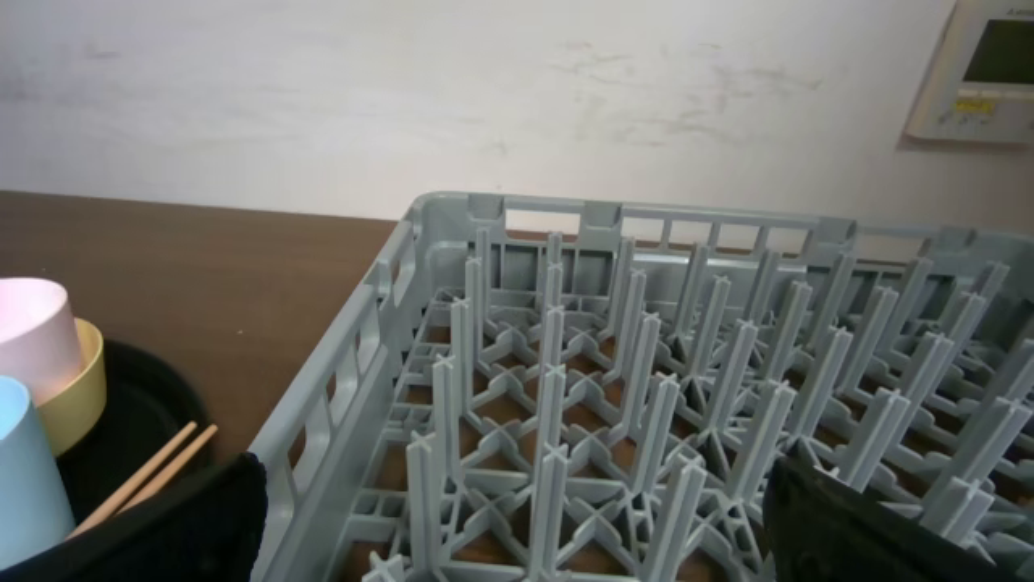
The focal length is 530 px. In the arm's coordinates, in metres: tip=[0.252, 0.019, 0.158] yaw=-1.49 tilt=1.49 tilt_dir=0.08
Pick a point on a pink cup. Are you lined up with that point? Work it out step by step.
Pink cup: pixel (33, 324)
Spot straight below the gripper: below the picture
Offset right in the picture ~ -0.258 m
Offset up in the picture ~ 0.168 m
Picture right, in the arm's axes = (cos(yaw), sin(yaw)) = (cos(-1.49), sin(-1.49)) = (0.081, -0.997)
Picture up, in the arm's axes = (-sin(yaw), cos(yaw)) = (0.997, 0.081)
Move = offset right * picture right + offset up * picture up = -0.258 * (0.081, -0.997) + 0.168 * (0.997, 0.081) = (0.147, 0.271) m
New position = tip + move = (0.252, 0.019) + (0.147, 0.271) = (0.399, 0.290) m
Distance to move = sqrt(0.147**2 + 0.271**2) = 0.308 m
Lined up (within 0.02 m)? 0.308 >= 0.02, so no
